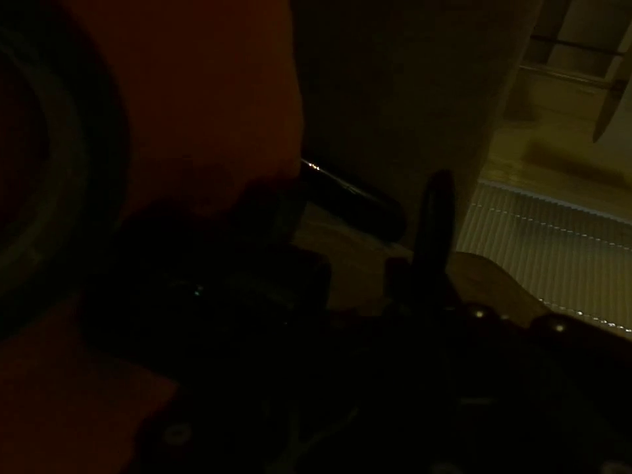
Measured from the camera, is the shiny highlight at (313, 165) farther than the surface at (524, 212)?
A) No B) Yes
A
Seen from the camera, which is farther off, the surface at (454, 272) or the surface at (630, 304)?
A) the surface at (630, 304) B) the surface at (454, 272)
A
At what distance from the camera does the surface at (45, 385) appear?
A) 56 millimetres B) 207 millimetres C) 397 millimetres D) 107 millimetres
B
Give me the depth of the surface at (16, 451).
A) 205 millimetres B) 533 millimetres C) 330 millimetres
A
